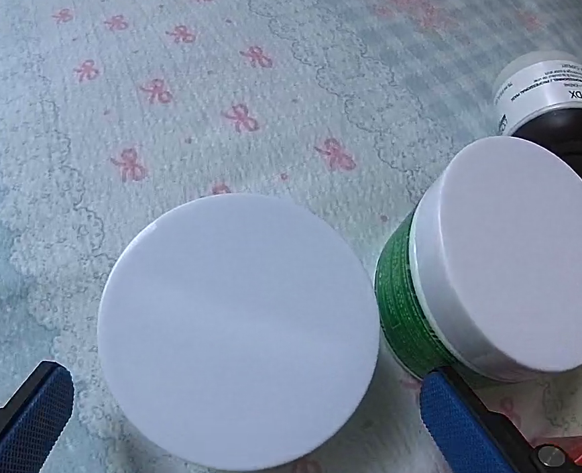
<question>Please report the distance between the lens and the spot at pixel (118,95). Answer in mm. Number only.</question>
<answer>156</answer>
<question>i need the depth for the spot at pixel (208,232)
Answer in mm. Number only.</question>
<answer>94</answer>
<question>Who's closer to the camera, the spot at pixel (576,231) or the spot at pixel (102,197)?</question>
<answer>spot at pixel (576,231)</answer>
<question>If I'm looking through this camera, how far away is the spot at pixel (239,23), in mm? Number only.</question>
<answer>181</answer>
<question>Would the spot at pixel (145,146) be more than 400 mm from the camera in this shot?</question>
<answer>No</answer>
<question>Checking: how far is the spot at pixel (174,149) from my camera right now, in mm? Number only.</question>
<answer>148</answer>
